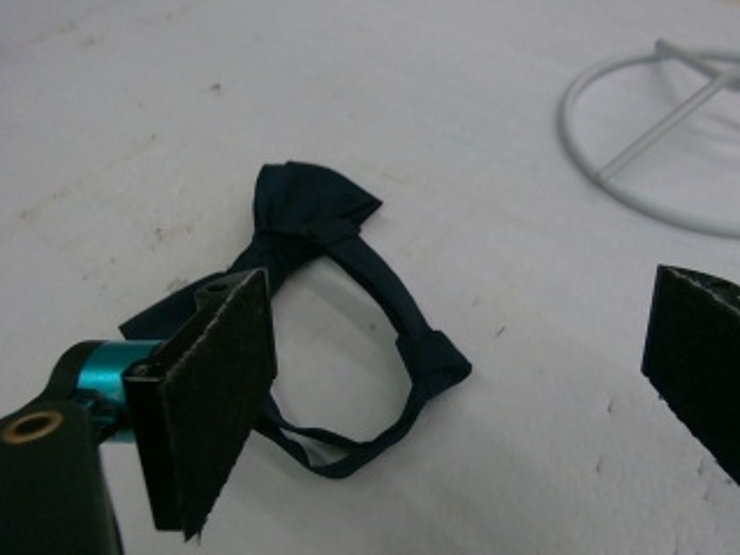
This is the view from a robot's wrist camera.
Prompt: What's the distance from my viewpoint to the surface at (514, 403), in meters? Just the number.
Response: 0.156

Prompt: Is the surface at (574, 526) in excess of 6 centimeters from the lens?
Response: yes

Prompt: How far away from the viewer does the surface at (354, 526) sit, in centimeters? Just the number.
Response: 14.1

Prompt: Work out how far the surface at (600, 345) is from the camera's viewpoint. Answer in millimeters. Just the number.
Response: 163

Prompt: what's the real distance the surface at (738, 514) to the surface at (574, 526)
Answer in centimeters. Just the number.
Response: 4.4

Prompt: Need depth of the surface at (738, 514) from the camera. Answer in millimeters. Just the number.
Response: 128

